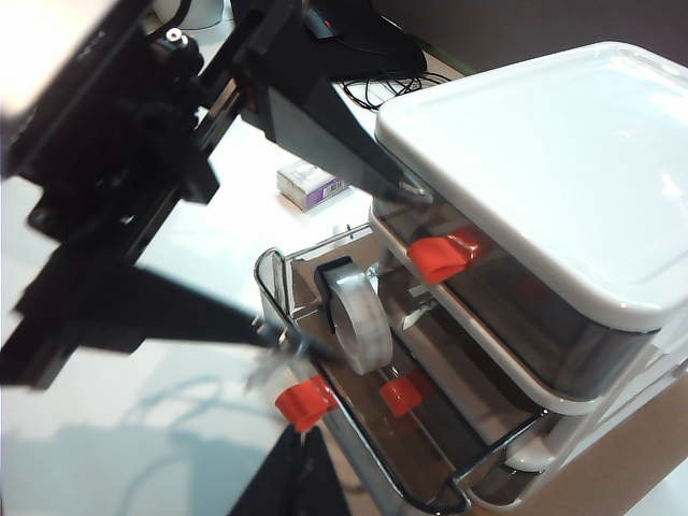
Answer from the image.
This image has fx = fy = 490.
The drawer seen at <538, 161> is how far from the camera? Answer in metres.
0.174 m.

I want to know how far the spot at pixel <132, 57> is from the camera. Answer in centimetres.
16.2 cm.

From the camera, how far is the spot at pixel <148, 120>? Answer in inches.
6.8 in.

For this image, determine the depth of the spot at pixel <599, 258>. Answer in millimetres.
141 mm.

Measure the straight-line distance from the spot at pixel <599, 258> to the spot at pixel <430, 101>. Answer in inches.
3.7 in.

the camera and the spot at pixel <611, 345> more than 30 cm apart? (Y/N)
N.

